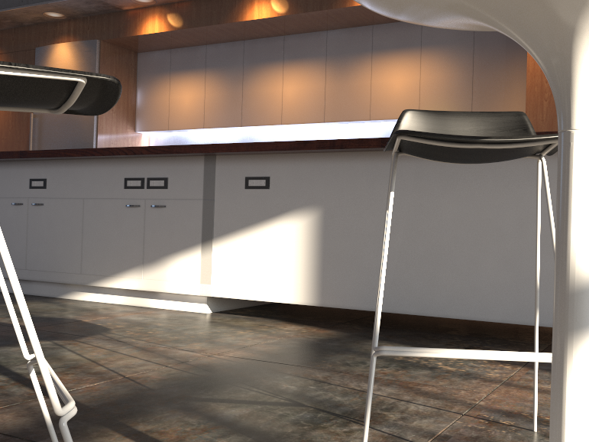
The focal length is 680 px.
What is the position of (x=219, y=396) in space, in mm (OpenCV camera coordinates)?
(-224, 527, 2050)

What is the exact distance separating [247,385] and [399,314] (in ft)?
6.83

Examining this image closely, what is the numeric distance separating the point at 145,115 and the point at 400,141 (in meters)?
6.61

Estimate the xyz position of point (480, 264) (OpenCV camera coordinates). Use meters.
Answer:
(0.87, 0.20, 3.10)

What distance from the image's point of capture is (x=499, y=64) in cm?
571

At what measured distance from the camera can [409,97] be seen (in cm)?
612

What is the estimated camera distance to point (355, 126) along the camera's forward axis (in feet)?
21.8

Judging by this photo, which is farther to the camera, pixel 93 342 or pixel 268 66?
pixel 268 66

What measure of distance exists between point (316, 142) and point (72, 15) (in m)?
5.06

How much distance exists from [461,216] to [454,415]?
1.44 m

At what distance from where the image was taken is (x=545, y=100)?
497cm

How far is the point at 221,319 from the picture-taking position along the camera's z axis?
3737 millimetres

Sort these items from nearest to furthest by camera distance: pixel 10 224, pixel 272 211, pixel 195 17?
pixel 272 211 → pixel 10 224 → pixel 195 17

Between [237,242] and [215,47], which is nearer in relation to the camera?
[237,242]

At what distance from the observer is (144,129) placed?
7.72 metres

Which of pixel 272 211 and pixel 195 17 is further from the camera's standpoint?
pixel 195 17

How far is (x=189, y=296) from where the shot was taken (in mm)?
4038

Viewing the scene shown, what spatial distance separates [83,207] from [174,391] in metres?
2.58

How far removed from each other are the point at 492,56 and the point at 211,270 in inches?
131

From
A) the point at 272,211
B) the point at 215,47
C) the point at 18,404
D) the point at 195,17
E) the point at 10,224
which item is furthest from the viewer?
the point at 215,47

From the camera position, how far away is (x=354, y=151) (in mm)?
3411

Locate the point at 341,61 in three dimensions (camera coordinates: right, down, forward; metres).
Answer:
(0.45, -1.53, 6.48)

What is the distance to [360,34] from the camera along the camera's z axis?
639 cm
